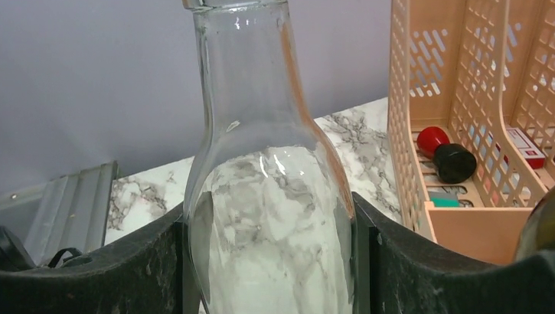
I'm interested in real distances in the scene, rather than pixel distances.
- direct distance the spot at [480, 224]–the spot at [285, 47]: 7.8 inches
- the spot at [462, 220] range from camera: 8.6 inches
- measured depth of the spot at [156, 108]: 19.5 inches
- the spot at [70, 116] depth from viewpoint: 18.3 inches
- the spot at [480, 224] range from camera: 8.6 inches
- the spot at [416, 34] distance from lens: 15.5 inches
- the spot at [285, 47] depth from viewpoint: 3.7 inches
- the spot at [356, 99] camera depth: 23.5 inches
